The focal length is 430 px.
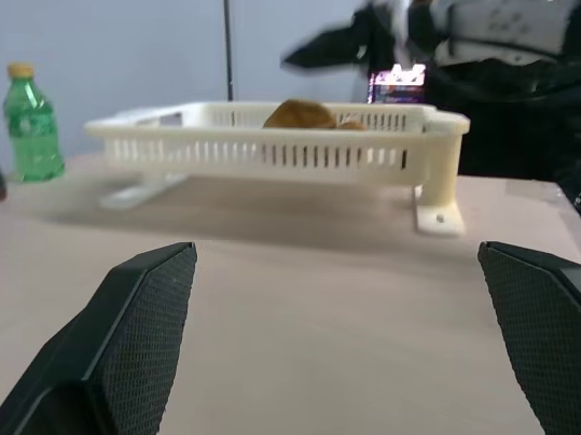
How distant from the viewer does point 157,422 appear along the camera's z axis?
76mm

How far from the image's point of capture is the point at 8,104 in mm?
539

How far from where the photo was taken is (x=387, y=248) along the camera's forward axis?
0.359 metres

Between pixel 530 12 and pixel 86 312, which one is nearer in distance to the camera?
pixel 86 312

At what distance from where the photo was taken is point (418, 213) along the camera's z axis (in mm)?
422

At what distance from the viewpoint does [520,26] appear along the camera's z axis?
0.312m

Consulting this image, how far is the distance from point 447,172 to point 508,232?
0.077 metres

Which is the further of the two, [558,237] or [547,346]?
[558,237]

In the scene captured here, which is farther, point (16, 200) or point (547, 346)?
point (16, 200)

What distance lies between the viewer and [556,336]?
0.233ft

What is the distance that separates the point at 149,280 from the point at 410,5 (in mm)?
367

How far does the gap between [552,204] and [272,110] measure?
0.356m

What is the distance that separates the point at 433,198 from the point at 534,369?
1.211 feet

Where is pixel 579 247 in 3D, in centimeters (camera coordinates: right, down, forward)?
(24.3, 2.5, 34.9)

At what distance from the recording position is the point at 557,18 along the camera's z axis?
0.294m

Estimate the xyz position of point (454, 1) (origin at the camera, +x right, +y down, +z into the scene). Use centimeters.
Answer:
(13.1, -17.3, 33.7)

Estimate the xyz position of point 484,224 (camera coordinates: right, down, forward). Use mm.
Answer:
(183, 7, 396)

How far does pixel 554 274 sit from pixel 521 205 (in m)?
0.422

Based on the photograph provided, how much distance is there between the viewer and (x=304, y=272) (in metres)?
0.324

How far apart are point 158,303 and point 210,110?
0.554m

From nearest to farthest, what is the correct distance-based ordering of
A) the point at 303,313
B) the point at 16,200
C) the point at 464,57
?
the point at 303,313 → the point at 464,57 → the point at 16,200

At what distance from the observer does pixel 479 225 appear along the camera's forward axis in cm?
39.7

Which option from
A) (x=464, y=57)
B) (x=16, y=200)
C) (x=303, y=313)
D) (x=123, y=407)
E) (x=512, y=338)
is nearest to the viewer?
(x=123, y=407)
